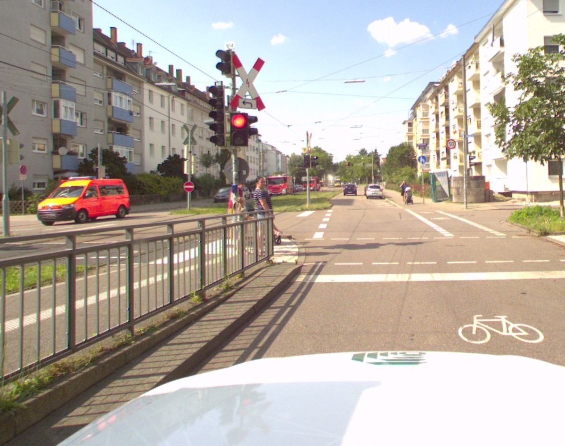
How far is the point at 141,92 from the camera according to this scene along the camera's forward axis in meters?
56.2

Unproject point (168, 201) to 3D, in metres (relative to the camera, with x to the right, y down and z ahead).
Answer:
(-10.57, -2.29, 48.77)

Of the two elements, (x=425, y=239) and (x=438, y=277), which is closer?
(x=438, y=277)

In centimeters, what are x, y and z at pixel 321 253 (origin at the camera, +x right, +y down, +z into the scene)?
(92, 64, 994)

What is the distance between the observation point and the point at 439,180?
3070 centimetres

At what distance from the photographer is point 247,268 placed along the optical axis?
24.3 ft

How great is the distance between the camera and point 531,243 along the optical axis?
970 cm

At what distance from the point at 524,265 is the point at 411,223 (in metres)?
9.33

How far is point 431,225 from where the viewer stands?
1525cm

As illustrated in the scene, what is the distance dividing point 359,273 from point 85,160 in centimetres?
3873

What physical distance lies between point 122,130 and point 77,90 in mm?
10511

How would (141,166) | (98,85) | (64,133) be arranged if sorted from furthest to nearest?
(141,166) > (98,85) > (64,133)

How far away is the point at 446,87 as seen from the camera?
57.1 m

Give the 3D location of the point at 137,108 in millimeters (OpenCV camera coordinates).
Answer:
(-15672, -12996, 55700)

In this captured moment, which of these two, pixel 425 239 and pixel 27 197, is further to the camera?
pixel 27 197

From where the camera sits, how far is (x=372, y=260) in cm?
867

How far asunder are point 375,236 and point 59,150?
33.2 m

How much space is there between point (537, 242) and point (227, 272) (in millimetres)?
7446

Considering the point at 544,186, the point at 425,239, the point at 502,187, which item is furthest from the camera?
the point at 502,187

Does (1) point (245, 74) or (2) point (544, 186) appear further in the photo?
(2) point (544, 186)

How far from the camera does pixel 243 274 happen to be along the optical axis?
23.9 ft

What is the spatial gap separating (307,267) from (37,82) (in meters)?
36.2

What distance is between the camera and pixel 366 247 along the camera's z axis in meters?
10.5
